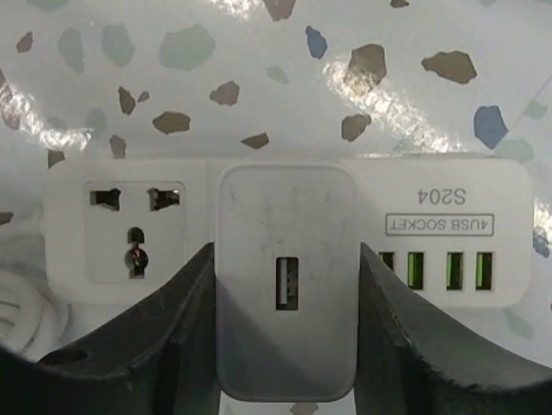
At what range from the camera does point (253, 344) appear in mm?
119

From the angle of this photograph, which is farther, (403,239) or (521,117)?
(521,117)

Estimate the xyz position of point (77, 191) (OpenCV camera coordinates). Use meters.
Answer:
(-0.064, -0.005, 0.176)

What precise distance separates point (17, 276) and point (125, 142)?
0.066 metres

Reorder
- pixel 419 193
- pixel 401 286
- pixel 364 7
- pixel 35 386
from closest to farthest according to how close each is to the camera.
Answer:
pixel 35 386 < pixel 401 286 < pixel 419 193 < pixel 364 7

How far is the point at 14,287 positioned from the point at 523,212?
18.2cm

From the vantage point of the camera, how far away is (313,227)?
0.380 feet

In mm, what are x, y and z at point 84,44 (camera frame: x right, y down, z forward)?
(-71, -61, 201)

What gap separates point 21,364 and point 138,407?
0.024 meters

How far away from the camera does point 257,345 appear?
119 millimetres

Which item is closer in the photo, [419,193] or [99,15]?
[419,193]

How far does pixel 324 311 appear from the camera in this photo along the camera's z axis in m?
0.117

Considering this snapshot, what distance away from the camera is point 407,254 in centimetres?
16.9

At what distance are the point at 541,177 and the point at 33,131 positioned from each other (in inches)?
7.52

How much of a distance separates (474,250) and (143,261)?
106mm

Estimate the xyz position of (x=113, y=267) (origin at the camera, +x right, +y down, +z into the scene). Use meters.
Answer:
(-0.053, 0.019, 0.177)

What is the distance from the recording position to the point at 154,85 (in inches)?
7.91

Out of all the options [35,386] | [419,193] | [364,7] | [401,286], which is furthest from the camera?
[364,7]

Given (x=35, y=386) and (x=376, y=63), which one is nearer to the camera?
(x=35, y=386)

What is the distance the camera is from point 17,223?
0.212 meters

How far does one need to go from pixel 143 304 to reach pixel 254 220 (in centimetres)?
2.9

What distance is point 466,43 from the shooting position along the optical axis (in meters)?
0.190

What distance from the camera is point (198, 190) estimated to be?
0.568ft
